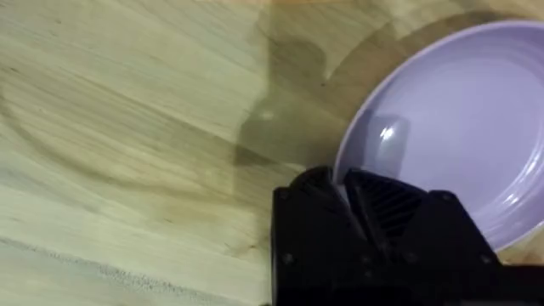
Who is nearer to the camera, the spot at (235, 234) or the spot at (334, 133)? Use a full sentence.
Between the spot at (235, 234) and the spot at (334, 133), the one closer to the camera is the spot at (334, 133).
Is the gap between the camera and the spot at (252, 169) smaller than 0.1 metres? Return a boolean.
False
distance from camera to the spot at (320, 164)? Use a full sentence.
From where the picture was taken, the spot at (320, 164) is about 0.218 metres away.
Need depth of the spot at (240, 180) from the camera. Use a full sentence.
The spot at (240, 180) appears at a camera distance of 0.219 metres.
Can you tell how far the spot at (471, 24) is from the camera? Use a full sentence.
The camera is separated from the spot at (471, 24) by 0.182 metres.
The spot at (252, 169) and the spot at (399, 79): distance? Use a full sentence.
Taking depth into account, the spot at (252, 169) and the spot at (399, 79) are 0.113 metres apart.
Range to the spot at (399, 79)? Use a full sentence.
The distance between the lens and the spot at (399, 79) is 0.198 metres.
